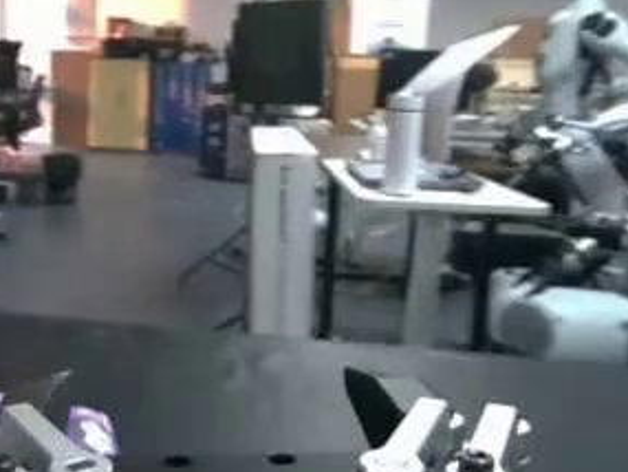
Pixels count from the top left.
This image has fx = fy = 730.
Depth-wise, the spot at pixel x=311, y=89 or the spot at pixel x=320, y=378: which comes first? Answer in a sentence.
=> The nearer to the camera, of the spot at pixel x=311, y=89 and the spot at pixel x=320, y=378, is the spot at pixel x=320, y=378.
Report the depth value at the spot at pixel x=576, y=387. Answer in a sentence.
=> From where the picture was taken, the spot at pixel x=576, y=387 is about 2.1 ft away.
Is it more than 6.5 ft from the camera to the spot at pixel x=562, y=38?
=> Yep.
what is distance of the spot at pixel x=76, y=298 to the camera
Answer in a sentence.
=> The distance between the camera and the spot at pixel x=76, y=298 comes out to 10.3 ft.
